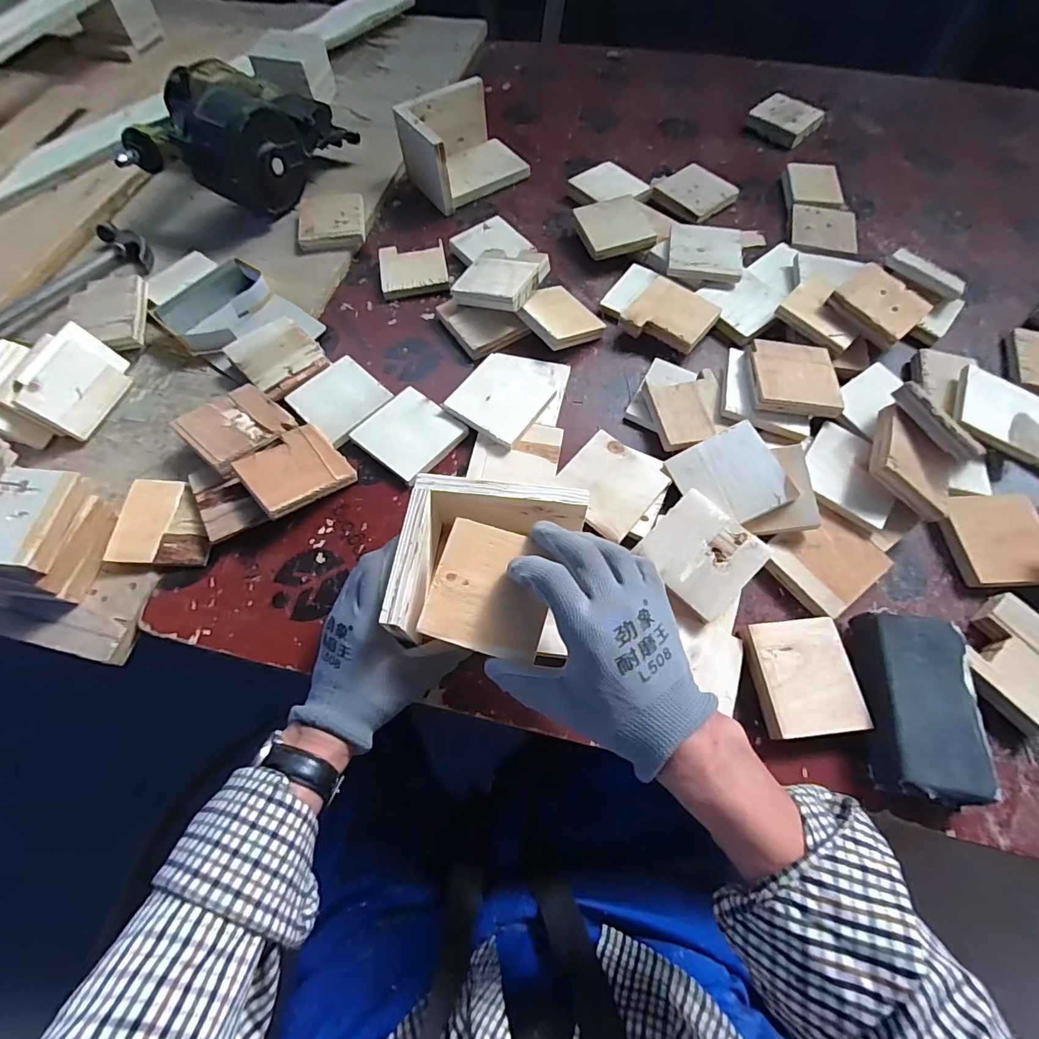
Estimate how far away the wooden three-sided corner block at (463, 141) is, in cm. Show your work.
Endpoints: (432, 91), (482, 198)
Actual size ≈ 17.2 cm
Apparent size = sqrt((482 - 432)^2 + (198 - 91)^2) = 118 px
Focal length ≈ 470 px
Distance = focal length * actual size / apparent size = 470 * 17.2 / 118 = 68.5 cm
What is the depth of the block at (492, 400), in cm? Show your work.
Endpoints: (543, 363), (478, 432)
Actual size ≈ 10.5 cm
Apparent size = sqrt((543 - 478)^2 + (432 - 363)^2) = 95 px
Distance = focal length * actual size / apparent size = 470 * 10.5 / 95 = 51.9 cm
